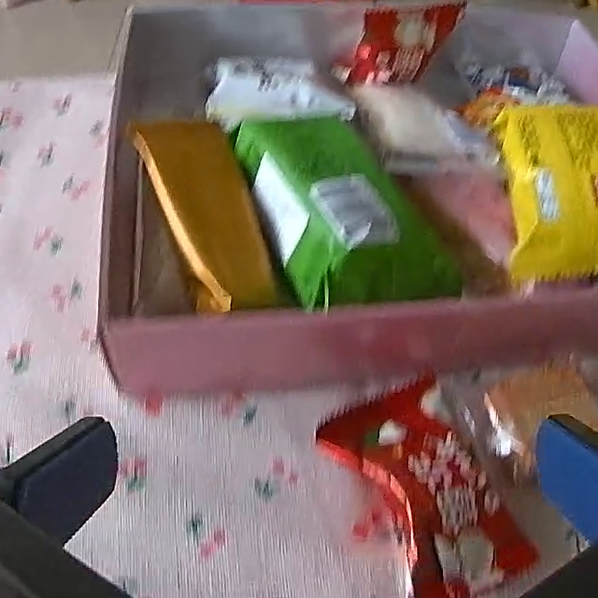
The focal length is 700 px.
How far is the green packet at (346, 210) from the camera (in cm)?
25.9
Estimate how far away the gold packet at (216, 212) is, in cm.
26.4
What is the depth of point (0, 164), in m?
0.314
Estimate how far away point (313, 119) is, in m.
0.277
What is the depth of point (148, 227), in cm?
26.4
